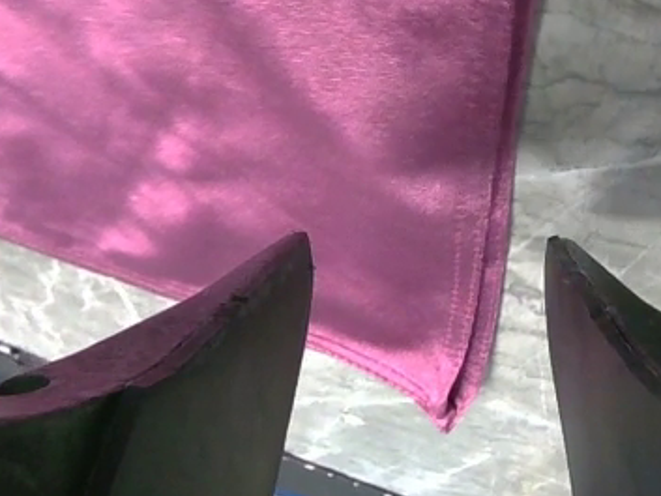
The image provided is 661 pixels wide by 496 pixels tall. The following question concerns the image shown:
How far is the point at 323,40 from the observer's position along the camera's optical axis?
0.472 ft

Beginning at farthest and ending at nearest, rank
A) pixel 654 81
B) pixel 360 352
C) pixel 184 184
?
pixel 360 352, pixel 184 184, pixel 654 81

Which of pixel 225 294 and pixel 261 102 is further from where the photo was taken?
pixel 261 102

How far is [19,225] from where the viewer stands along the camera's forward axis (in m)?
0.283

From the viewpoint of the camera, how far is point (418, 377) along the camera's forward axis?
23.7 centimetres

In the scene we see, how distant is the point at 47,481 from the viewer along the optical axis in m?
0.062

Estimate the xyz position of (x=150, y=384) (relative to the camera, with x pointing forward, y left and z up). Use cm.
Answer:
(8.3, 1.8, -1.4)

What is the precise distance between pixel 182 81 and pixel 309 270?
0.057 metres

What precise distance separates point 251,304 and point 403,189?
0.220 feet

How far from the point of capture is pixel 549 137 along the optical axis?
140 mm

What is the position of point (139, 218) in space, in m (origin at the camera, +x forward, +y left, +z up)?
(0.240, 0.058, 0.010)

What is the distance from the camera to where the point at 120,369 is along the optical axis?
88 millimetres

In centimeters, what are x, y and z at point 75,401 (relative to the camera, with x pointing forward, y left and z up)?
(7.5, 2.3, -1.4)

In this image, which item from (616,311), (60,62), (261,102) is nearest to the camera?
(616,311)

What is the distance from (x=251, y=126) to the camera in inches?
6.98

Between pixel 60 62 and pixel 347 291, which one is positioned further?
pixel 347 291

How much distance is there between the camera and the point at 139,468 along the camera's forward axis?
0.077 m

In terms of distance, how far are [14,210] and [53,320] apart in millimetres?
103

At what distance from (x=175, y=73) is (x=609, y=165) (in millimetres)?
101

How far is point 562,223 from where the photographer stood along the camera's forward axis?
0.159m

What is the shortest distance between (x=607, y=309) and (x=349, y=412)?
8.39 inches

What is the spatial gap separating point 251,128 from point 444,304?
0.070m

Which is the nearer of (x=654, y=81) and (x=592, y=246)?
(x=654, y=81)
